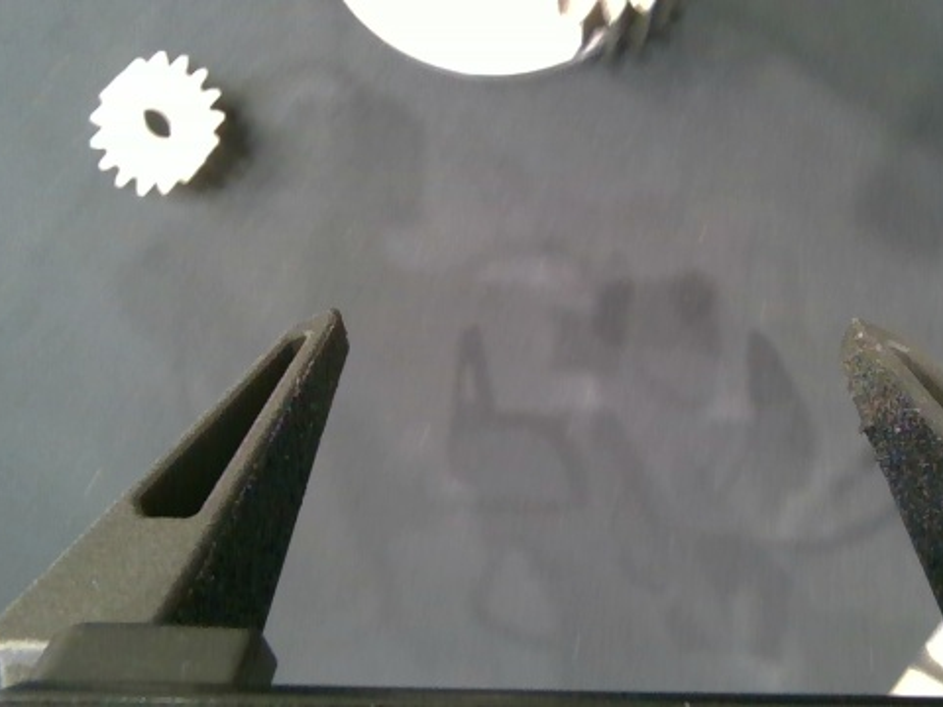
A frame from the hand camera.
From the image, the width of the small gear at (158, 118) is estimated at 46 millimetres.
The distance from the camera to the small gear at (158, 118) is 220 millimetres.
